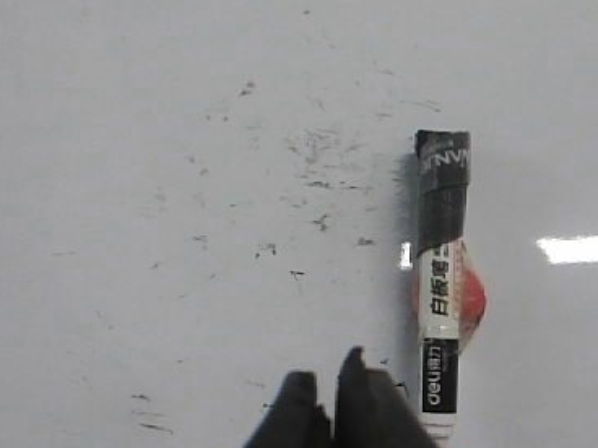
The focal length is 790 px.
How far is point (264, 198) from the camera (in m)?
0.33
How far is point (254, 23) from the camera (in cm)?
33.6
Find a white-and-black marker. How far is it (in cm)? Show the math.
Pixel: (442, 151)
Opposite edges: (442, 132), (442, 439)
Span in pixels = 439 - 132 = 307 px
Physical span ≈ 11.7 cm
Distance from the camera = focal length * physical span / span in pixels = 790 * 11.7 / 307 = 30.1 cm
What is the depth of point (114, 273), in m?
0.33
